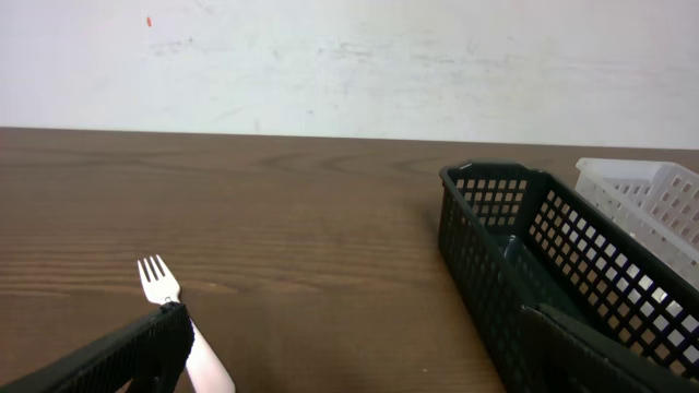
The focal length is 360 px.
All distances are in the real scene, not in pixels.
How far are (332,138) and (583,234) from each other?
0.41 metres

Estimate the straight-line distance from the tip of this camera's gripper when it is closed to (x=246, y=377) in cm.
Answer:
19.3

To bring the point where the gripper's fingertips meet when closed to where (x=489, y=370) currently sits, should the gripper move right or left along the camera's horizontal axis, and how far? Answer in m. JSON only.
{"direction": "right", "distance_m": 0.106}

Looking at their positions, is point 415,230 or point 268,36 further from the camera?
point 268,36

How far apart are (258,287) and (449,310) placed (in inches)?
6.77

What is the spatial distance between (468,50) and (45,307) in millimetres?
600

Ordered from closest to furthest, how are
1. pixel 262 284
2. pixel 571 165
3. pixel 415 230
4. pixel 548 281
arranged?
pixel 262 284
pixel 548 281
pixel 415 230
pixel 571 165

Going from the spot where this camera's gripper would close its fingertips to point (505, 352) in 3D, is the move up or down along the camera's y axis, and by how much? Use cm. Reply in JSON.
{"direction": "down", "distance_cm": 7.8}

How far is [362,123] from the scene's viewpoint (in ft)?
1.98

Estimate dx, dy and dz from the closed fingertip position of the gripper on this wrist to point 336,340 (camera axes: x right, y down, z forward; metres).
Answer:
(-0.011, 0.079, 0.184)

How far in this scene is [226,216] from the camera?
0.40 m

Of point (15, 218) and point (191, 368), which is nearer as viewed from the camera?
point (191, 368)

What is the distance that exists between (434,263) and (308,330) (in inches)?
5.87

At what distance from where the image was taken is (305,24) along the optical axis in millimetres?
507

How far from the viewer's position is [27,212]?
1.243ft

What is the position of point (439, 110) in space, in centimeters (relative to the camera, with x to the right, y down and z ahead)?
(15.0, -14.7, 60.6)

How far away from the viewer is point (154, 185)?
0.45 m

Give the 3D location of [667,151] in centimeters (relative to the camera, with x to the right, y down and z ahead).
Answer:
(62.8, -9.1, 69.7)

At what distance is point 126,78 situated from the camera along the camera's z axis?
0.52 m

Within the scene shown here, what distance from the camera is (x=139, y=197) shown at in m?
0.42

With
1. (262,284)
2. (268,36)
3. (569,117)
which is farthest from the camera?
(569,117)

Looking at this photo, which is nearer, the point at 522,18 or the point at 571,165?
the point at 522,18

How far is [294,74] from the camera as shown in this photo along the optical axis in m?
0.55

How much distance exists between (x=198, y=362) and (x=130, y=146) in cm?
40.8

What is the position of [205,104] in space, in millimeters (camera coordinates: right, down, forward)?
(-230, -146, 556)

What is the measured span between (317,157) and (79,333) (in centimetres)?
35.8

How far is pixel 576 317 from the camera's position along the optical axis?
31.4 centimetres
